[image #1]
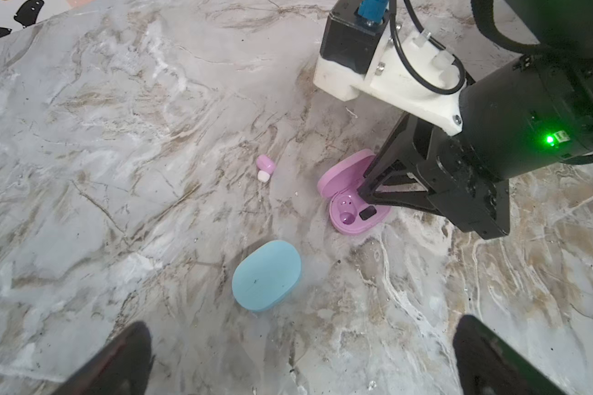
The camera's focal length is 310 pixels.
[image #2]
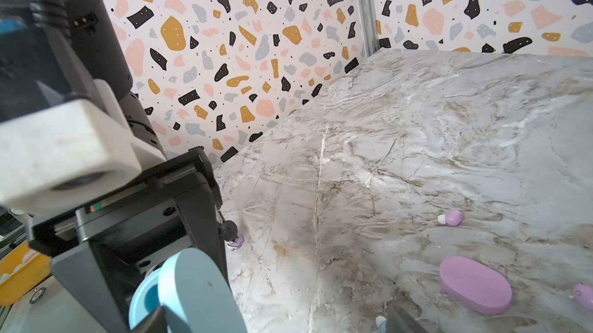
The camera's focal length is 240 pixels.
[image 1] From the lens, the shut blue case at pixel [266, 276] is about 0.245 meters away.
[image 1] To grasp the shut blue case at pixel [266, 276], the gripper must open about 0.042 meters.
